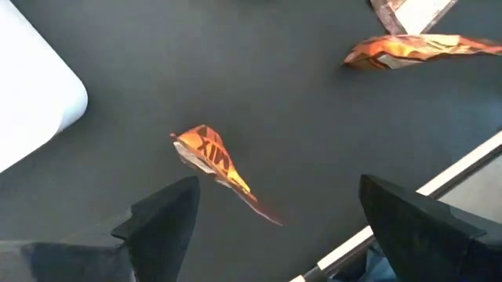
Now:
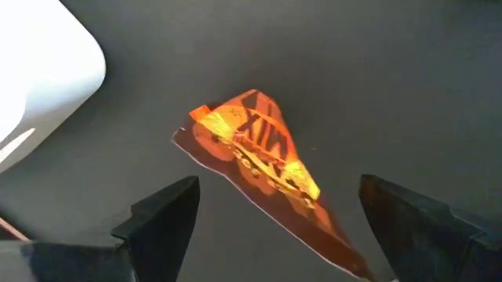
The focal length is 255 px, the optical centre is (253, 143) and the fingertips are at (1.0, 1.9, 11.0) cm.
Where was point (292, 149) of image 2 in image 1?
[231, 163]
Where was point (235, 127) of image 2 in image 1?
[195, 148]
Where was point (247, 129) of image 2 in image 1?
[203, 150]
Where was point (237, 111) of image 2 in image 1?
[195, 137]
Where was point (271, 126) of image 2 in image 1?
[218, 148]
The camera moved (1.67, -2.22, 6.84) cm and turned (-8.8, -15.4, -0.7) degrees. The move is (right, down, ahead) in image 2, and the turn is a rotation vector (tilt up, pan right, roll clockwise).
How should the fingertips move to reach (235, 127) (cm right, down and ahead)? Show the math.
Match in image 1: (195, 148)
Lens distortion: small
With the camera's turn undone = (195, 148) rotated by (8.8, 15.4, 0.7) degrees = (265, 108)
Disparity in x = 265 − 235 = 30 px
Pixels from centre = 265 − 253 = 12 px
Depth = (focal length × move right − pixels from centre × move ahead) / disparity = (255 × 1.67 − 12 × 6.84) / 30 = (425.85 − 82.08) / 30 = 343.77 / 30 = 11.5 cm
Right of the camera = (x − centre x) × depth / focal length = (235 − 253) × 11.5 / 255 = -0.8 cm
Down from the camera = (y − centre y) × depth / focal length = (127 − 143) × 11.5 / 255 = -0.7 cm
From the fingertips = (right, down, depth) − fingertips = (-0.8, -0.7, 11.5) − (1.0, 1.9, 11.0) = (-1.8, -2.6, 0.5) cm
Between the fingers? no
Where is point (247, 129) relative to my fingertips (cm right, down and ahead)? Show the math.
Match in image 1: (203, 150)
Lens distortion: small
With the camera's turn undone = (203, 150) rotated by (8.8, 15.4, 0.7) degrees = (272, 110)
Disparity in x = 272 − 247 = 25 px
Pixels from centre = 272 − 253 = 19 px
Depth = (focal length × move right − pixels from centre × move ahead) / disparity = (255 × 1.67 − 19 × 6.84) / 25 = (425.85 − 129.96) / 25 = 295.89 / 25 = 11.8 cm
Right of the camera = (x − centre x) × depth / focal length = (247 − 253) × 11.8 / 255 = -0.3 cm
Down from the camera = (y − centre y) × depth / focal length = (129 − 143) × 11.8 / 255 = -0.6 cm
From the fingertips = (right, down, depth) − fingertips = (-0.3, -0.6, 11.8) − (1.0, 1.9, 11.0) = (-1.3, -2.5, 0.8) cm
Between the fingers? no
